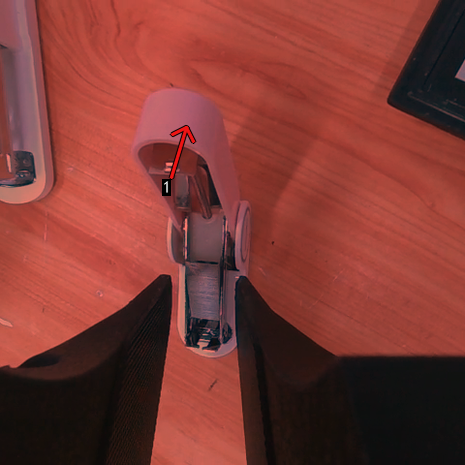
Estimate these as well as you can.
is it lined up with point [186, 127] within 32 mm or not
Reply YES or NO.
NO.
